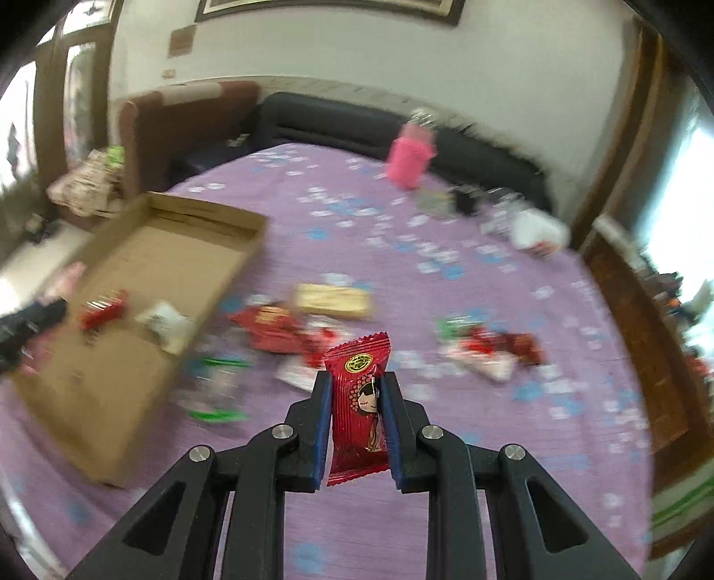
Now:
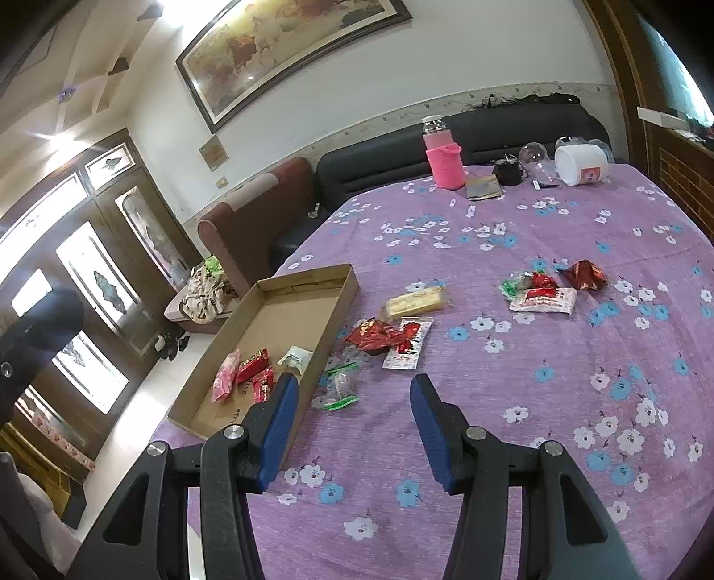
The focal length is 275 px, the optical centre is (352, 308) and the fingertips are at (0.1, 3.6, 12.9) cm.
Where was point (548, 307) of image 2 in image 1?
[482, 366]
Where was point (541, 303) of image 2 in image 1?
[477, 360]
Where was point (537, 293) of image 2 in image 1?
[475, 347]
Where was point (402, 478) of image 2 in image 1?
[299, 540]
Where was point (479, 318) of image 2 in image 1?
[405, 351]
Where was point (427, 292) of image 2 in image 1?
[353, 293]
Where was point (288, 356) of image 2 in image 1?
[154, 315]
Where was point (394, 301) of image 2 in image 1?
[310, 288]
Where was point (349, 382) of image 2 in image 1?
[232, 385]
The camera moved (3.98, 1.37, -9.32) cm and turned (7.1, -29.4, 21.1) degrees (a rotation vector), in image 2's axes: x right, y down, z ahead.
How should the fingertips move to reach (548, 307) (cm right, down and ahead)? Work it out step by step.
In image 1: (482, 366)
Lens distortion: too large to triangulate
Depth ≈ 23.7 cm
Right of the camera ≈ 20.7 cm
Down from the camera ≈ -0.1 cm
From the fingertips = (right, down, depth) − fingertips = (20.7, -0.1, 23.7) − (0.1, 3.6, 12.9) = (20.6, -3.7, 10.8) cm
Would the fingertips close on that exact spot? no
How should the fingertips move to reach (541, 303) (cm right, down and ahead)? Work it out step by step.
In image 1: (477, 360)
Lens distortion: too large to triangulate
Depth ≈ 24.4 cm
Right of the camera ≈ 20.3 cm
Down from the camera ≈ -0.5 cm
From the fingertips = (right, down, depth) − fingertips = (20.3, -0.5, 24.4) − (0.1, 3.6, 12.9) = (20.2, -4.1, 11.5) cm
Would the fingertips close on that exact spot? no
